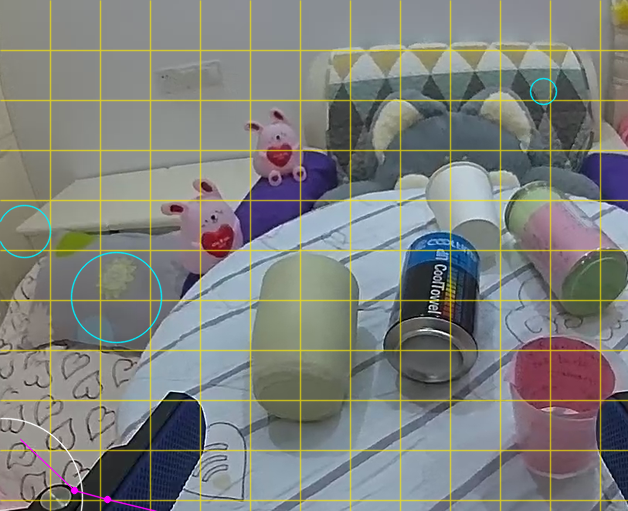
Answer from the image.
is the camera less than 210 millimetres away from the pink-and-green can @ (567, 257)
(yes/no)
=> no
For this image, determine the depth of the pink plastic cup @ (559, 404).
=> 226 millimetres
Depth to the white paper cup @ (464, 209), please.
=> 423 millimetres
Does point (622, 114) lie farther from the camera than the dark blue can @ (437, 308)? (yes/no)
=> yes
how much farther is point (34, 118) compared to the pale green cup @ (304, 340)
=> 1334 millimetres
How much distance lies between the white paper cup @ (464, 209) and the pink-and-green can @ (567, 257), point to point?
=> 118 millimetres
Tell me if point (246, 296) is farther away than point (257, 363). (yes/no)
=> yes
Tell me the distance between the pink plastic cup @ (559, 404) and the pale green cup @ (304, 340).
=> 160 millimetres
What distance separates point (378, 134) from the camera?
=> 1061 millimetres
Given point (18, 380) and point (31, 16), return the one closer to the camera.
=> point (18, 380)
